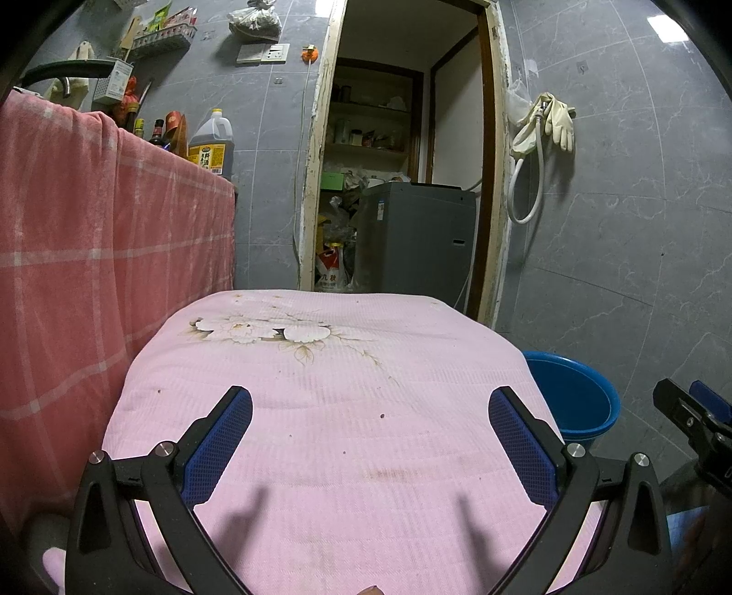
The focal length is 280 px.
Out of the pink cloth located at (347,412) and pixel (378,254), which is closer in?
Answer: the pink cloth located at (347,412)
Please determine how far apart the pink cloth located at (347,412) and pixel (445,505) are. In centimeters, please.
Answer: 9.5 centimeters
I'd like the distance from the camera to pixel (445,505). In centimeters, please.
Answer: 11.8 centimeters
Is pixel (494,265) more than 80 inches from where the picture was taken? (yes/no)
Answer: no
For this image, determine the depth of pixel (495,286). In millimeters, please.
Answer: 1039 millimeters
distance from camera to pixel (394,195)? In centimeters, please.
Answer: 120.2 centimeters
